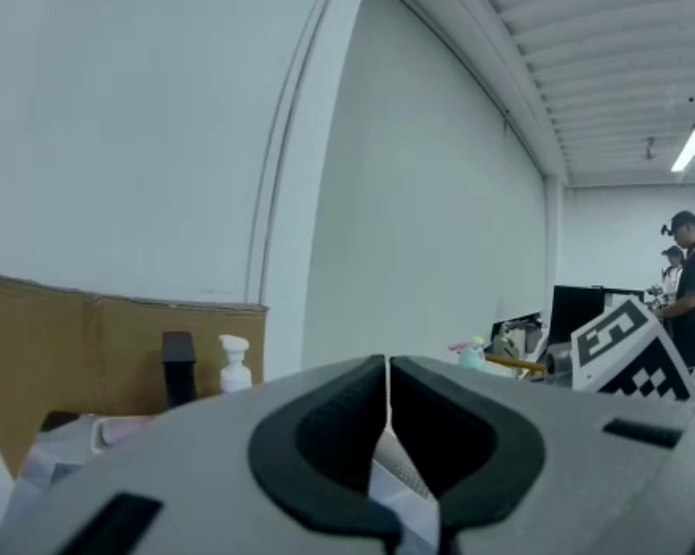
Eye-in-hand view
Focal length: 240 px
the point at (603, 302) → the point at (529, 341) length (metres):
0.760
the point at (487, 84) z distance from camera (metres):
1.345
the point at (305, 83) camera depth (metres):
0.451
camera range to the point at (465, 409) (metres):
0.061
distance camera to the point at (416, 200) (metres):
1.025
